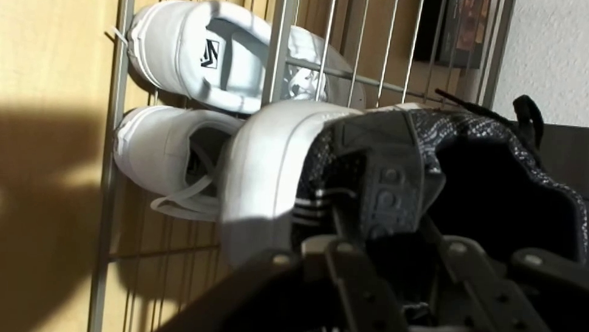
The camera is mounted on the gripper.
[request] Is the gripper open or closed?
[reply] It looks open.
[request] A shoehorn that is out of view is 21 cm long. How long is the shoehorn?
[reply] The shoehorn is 21 cm long.
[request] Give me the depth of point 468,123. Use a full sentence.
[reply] Point 468,123 appears at a camera distance of 0.159 metres.
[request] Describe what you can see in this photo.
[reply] White shoes sit on a metal wire rack, and a black and white shoe with a patterned upper is in front of them. Dark gripper parts reach in from the bottom edge. A light wood-colored surface is on the left, and part of a pale wall shows at the top right.
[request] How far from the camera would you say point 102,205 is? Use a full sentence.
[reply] The camera is separated from point 102,205 by 0.427 metres.
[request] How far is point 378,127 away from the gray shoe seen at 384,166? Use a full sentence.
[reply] The 3D distance between point 378,127 and the gray shoe seen at 384,166 comes to 0.020 metres.
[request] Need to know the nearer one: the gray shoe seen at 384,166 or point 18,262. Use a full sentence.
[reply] Between the gray shoe seen at 384,166 and point 18,262, the one closer to the camera is the gray shoe seen at 384,166.
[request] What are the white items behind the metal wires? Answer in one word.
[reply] Shoes
